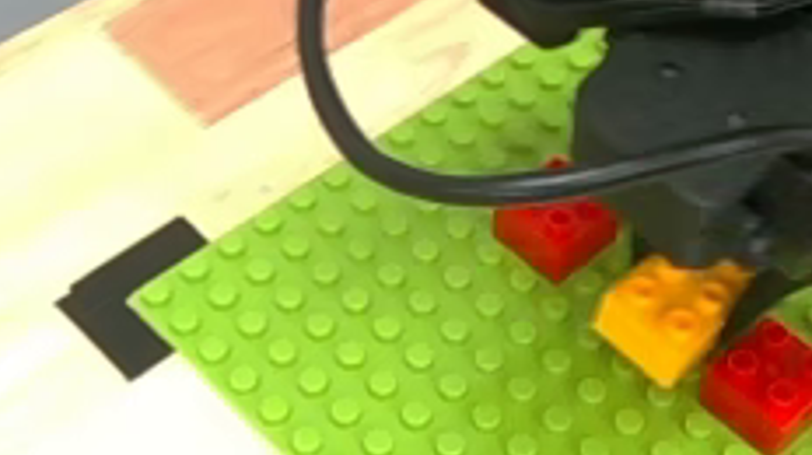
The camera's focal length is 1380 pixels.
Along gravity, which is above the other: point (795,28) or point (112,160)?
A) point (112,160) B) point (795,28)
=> B)
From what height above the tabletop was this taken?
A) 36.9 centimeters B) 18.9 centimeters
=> A)
